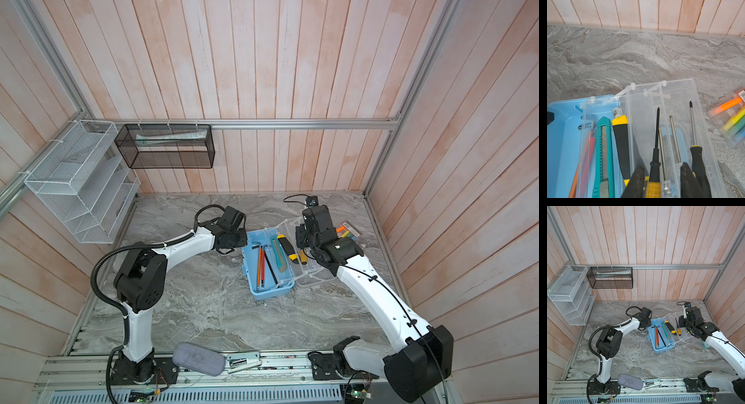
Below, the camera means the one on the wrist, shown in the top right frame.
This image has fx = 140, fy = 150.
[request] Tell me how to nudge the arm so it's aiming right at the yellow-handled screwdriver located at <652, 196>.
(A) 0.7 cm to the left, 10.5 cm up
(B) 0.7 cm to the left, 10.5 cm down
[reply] B
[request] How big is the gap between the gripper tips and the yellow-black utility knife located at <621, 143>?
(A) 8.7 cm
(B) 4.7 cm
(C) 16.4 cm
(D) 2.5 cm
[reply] C
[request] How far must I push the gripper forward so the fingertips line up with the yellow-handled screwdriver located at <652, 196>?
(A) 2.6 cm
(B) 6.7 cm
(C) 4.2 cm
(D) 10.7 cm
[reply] C
